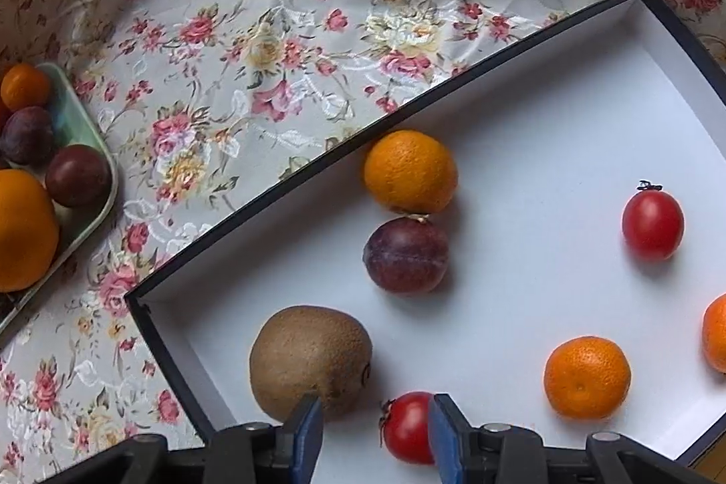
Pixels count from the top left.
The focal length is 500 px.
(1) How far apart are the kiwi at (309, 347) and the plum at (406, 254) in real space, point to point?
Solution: About 5.6 centimetres, straight-line.
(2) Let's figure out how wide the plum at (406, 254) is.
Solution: 3.7 centimetres wide.
